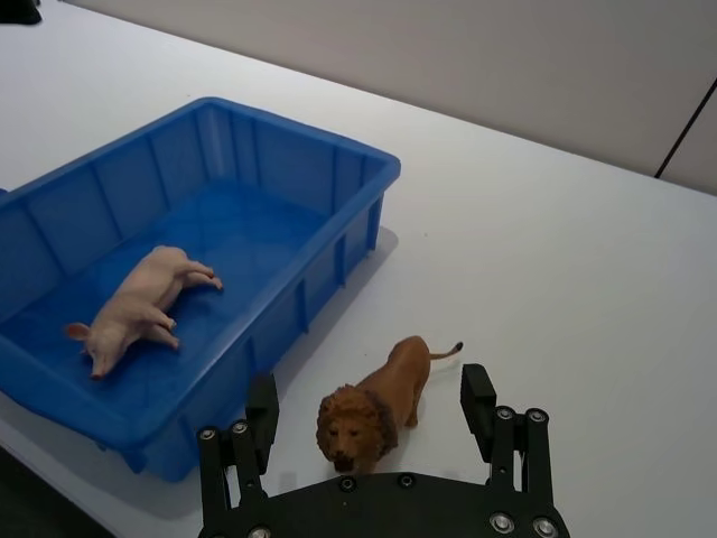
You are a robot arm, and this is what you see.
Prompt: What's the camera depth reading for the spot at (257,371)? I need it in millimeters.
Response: That's 244 millimetres.

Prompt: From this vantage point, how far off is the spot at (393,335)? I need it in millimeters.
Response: I'd say 293 millimetres.

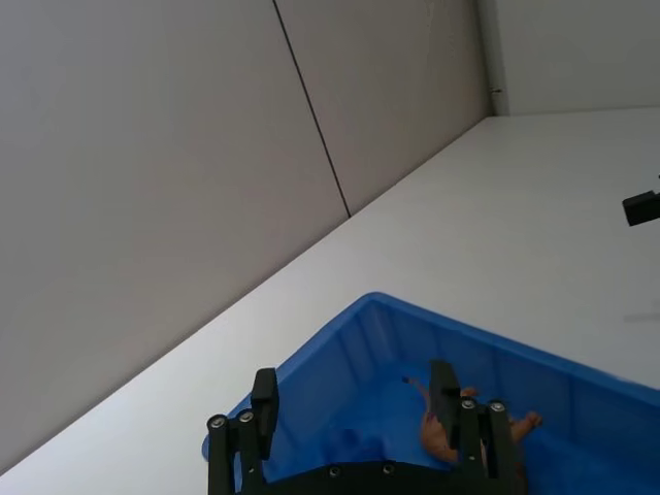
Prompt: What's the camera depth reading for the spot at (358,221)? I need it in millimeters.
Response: That's 631 millimetres.

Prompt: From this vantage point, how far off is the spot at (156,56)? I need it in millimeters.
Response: I'd say 429 millimetres.

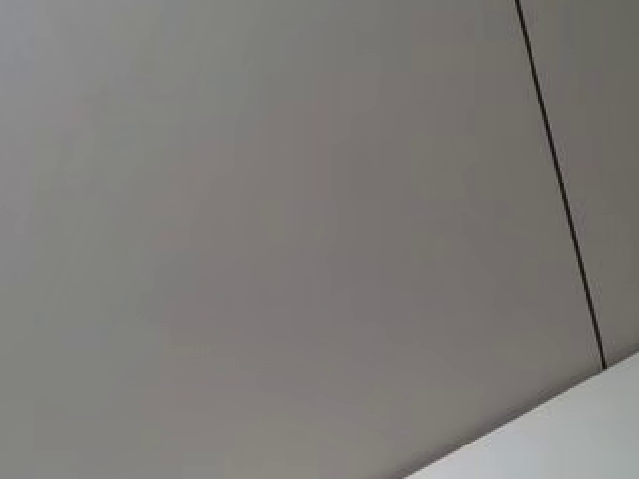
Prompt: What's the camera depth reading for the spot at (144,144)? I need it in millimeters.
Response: That's 491 millimetres.

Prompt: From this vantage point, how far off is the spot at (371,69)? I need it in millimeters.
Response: I'd say 536 millimetres.

